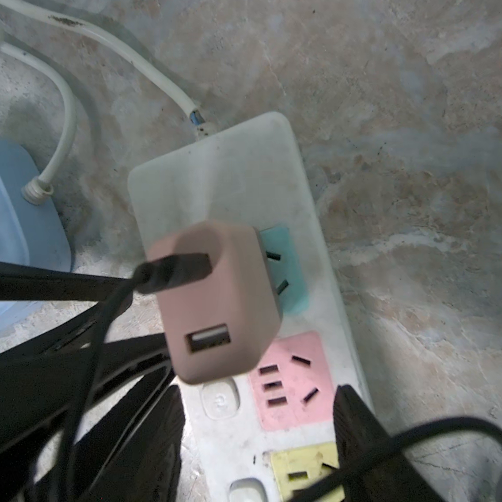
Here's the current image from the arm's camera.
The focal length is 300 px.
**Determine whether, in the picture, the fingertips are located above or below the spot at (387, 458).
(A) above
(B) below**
(A)

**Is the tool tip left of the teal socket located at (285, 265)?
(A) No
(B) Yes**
(B)

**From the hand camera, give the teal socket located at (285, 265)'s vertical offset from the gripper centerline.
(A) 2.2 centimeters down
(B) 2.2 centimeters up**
(B)

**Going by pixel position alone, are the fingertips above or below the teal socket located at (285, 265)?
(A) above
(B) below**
(B)

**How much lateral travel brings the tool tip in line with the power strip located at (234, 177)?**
0.8 centimeters left.

